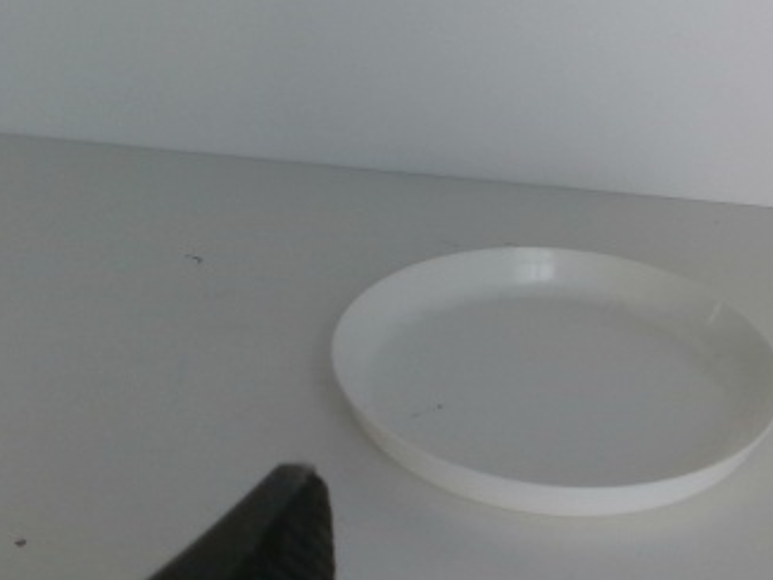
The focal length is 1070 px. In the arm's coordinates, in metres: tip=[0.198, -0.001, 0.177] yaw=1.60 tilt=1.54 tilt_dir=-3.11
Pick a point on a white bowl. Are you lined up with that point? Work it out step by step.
White bowl: pixel (557, 376)
Spot straight below the gripper: below the image
Gap right in the image ≈ 0.014 m
Gap up in the image ≈ 0.309 m
Image right, in the arm's axes = (cos(yaw), sin(yaw)) = (cos(1.60), sin(1.60)) = (-0.029, 1.000)
Image up, in the arm's axes = (-sin(yaw), cos(yaw)) = (-1.000, -0.029)
Move = gap right · image right + gap up · image up = 0.014 · (-0.029, 1.000) + 0.309 · (-1.000, -0.029) = (-0.309, 0.005) m
Goal = tip + move = (0.198, -0.001) + (-0.309, 0.005) = (-0.111, 0.004) m
Distance to move = √((-0.309)² + 0.005²) = 0.309 m
Lined up (within 0.02 m)? 0.309 ≥ 0.02, so no
